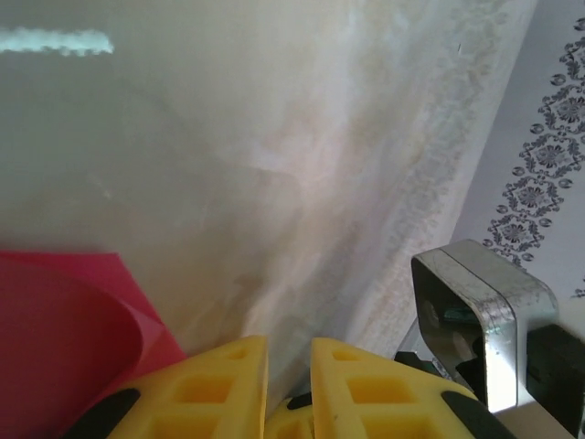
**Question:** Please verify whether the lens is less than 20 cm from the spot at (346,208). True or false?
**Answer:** true

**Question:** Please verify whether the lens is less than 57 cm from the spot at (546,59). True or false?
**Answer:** true

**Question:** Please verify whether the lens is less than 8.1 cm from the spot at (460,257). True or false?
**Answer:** false

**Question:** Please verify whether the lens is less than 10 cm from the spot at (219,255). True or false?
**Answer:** true

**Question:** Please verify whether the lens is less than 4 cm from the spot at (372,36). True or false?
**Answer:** false

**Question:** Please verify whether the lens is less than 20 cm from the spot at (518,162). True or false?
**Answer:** false

